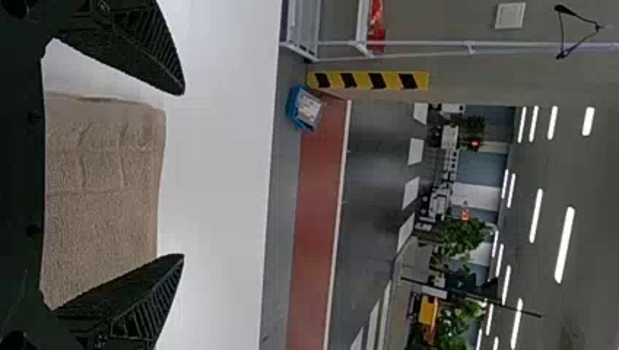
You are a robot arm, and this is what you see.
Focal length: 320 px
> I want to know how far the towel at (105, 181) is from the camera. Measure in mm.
About 249 mm
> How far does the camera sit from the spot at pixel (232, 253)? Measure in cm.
About 42.0 cm
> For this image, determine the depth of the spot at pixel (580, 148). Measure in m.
About 5.186 m
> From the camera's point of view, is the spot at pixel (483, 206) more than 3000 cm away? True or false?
False
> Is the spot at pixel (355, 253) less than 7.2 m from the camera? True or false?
True
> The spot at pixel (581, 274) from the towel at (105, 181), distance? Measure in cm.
About 589.5 cm
